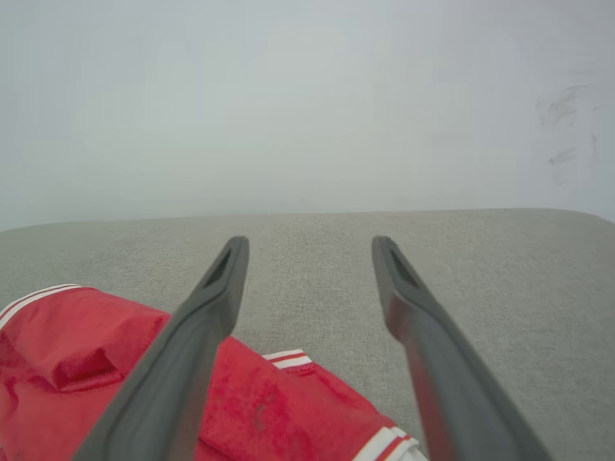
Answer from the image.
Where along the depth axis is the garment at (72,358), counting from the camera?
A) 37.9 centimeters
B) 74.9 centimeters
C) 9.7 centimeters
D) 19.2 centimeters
D) 19.2 centimeters
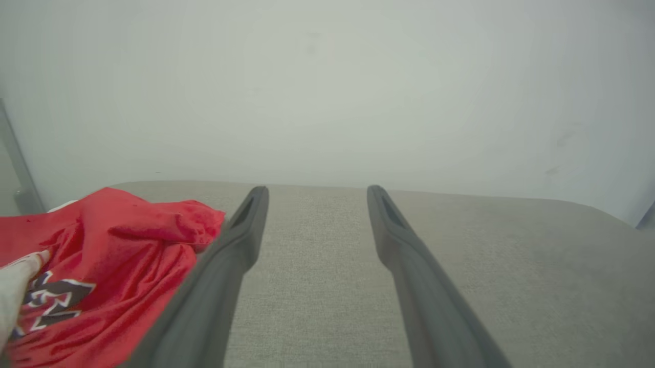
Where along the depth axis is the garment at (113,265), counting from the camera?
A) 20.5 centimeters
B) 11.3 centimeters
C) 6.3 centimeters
A) 20.5 centimeters
